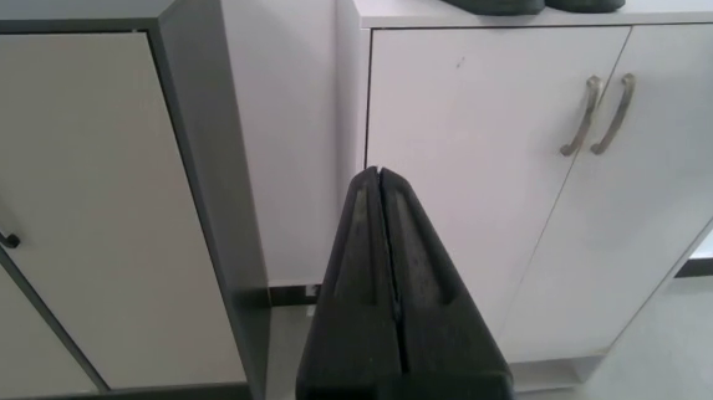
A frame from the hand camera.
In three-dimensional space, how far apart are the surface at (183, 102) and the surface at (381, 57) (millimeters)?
213 millimeters.
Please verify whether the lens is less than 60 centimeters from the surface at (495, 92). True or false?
True.
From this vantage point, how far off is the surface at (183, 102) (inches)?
16.7 inches.
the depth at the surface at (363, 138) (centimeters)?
45.9 centimeters.
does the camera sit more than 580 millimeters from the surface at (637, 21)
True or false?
False.
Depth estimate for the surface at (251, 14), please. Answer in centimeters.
61.5 centimeters.
